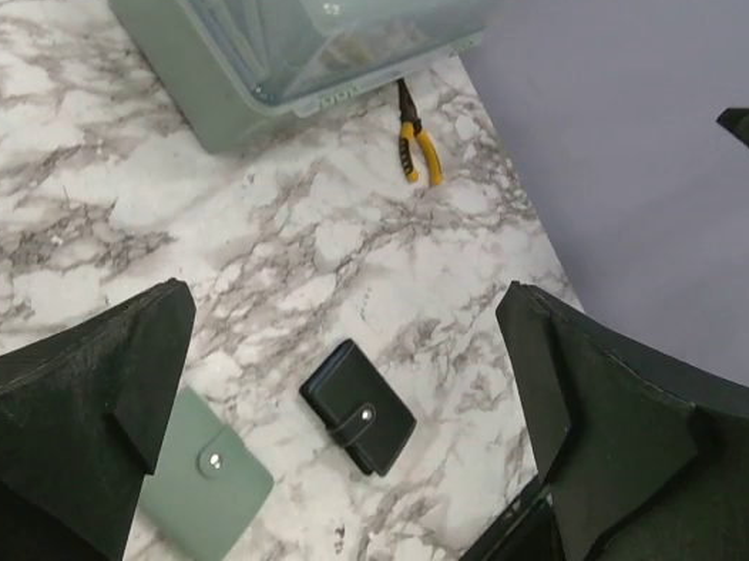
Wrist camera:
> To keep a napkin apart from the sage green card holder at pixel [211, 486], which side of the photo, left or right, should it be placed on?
right
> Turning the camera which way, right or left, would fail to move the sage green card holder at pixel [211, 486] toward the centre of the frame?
right
